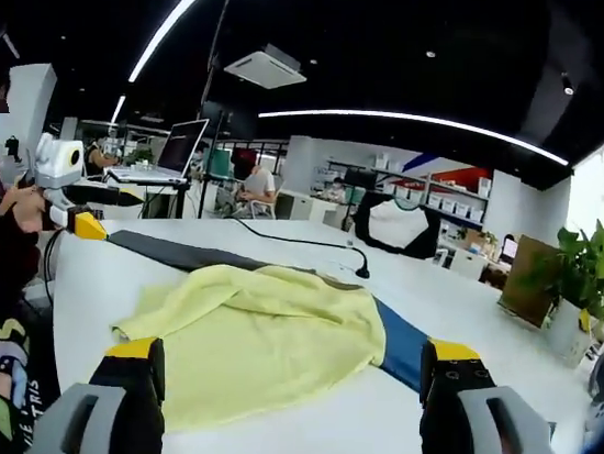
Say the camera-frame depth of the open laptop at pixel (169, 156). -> 851 millimeters
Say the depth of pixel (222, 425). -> 117 millimeters
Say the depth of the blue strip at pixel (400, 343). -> 281 millimeters
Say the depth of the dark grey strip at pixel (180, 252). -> 421 millimeters
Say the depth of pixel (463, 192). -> 4032 millimeters
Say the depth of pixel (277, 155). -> 6852 millimeters
